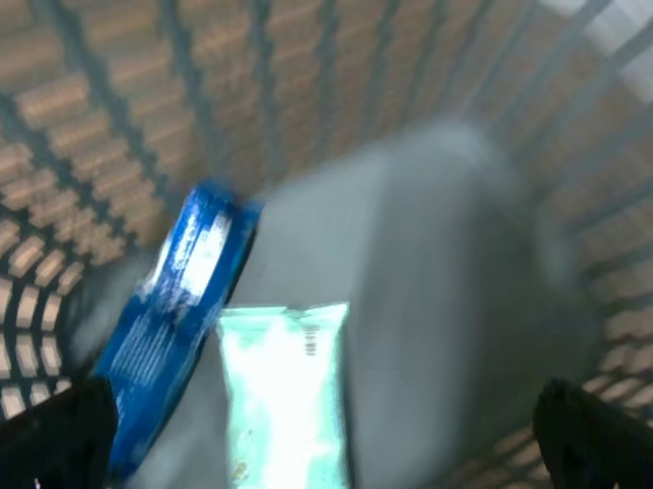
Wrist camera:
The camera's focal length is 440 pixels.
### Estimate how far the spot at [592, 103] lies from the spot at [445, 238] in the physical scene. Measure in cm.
Somewhere around 13.1 centimeters.

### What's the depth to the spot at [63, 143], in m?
0.195 meters, roughly.

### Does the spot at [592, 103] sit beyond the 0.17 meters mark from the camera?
Yes.

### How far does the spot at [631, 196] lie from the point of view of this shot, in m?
It's 0.275 meters away.

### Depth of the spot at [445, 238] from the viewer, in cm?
About 34.3 centimeters from the camera.

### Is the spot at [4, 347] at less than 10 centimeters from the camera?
No.

